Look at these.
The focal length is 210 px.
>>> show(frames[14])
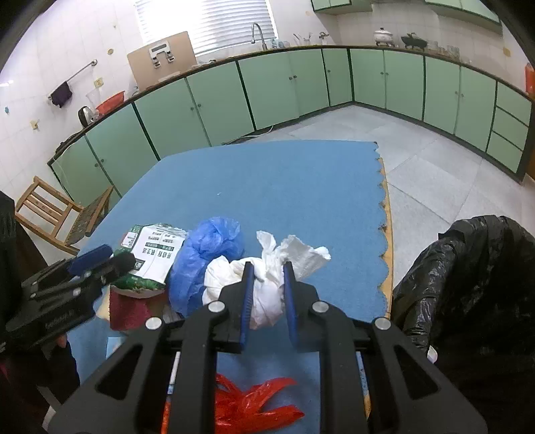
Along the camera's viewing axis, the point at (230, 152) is four hundred thirty millimetres out.
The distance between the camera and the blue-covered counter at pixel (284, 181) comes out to three hundred seven millimetres.
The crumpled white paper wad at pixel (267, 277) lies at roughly one hundred sixteen millimetres from the camera.
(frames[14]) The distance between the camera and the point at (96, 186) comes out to one thousand two hundred three millimetres.
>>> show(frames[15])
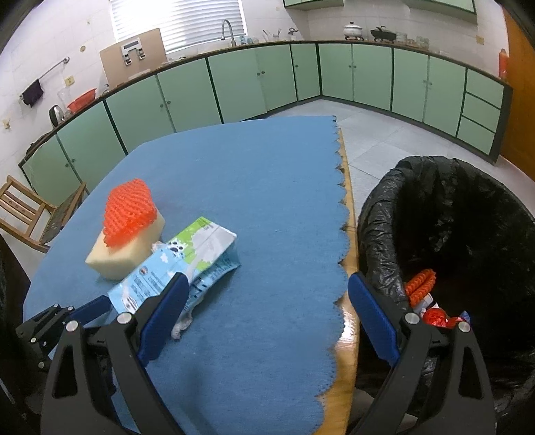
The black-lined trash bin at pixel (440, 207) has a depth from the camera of two hundred thirty-four millimetres.
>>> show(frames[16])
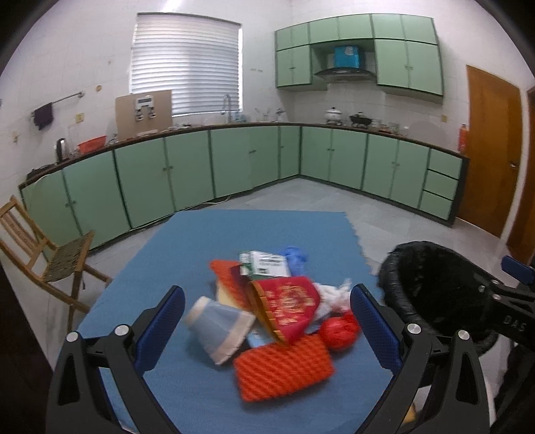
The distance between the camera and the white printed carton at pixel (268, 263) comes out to three hundred eighteen millimetres.
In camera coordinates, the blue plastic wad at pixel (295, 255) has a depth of three hundred thirty-two millimetres.
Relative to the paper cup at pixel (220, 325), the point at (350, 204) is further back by one thousand seven hundred forty-nine millimetres.
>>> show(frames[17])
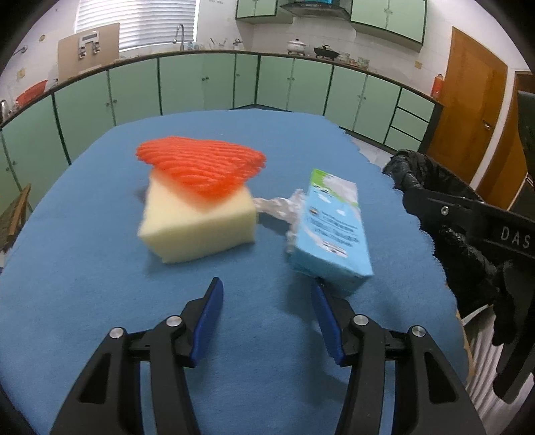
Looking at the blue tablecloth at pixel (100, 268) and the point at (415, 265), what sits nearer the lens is the blue tablecloth at pixel (100, 268).
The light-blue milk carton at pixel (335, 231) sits one hundred twenty-four millimetres from the camera.
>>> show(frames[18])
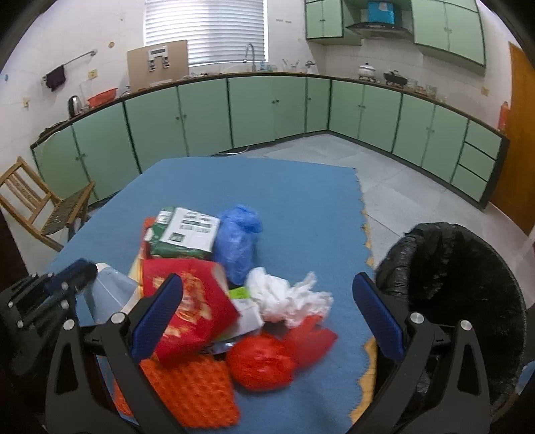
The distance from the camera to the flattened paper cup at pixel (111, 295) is one hundred forty-six millimetres.
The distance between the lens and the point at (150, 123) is one thousand two hundred fifty-nine millimetres.
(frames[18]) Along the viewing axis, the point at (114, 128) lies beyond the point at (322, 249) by eight hundred twelve millimetres.
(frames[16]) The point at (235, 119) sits two thousand three hundred twenty-one millimetres from the camera.
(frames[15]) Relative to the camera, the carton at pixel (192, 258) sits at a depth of one hundred sixty-one millimetres.
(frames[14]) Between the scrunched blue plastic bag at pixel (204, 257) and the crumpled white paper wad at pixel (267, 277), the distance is seventy-one millimetres.
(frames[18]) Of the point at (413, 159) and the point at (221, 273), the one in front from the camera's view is the point at (221, 273).
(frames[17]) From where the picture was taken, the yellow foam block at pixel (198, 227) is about one hundred twenty-eight millimetres away.
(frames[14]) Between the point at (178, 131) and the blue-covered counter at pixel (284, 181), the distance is one thousand four hundred fifty-four millimetres.
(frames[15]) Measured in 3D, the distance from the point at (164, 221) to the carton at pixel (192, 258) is one hundred eighteen millimetres.
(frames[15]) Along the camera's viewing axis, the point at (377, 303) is seventy-eight millimetres out.
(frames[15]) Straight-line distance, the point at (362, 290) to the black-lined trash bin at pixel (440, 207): two hundred fifty-nine millimetres.
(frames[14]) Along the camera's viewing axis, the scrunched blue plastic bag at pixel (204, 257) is one hundred sixty-three millimetres out.
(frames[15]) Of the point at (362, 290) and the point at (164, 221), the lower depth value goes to the point at (362, 290).
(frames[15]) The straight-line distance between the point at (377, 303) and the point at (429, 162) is two hundred forty-seven millimetres.
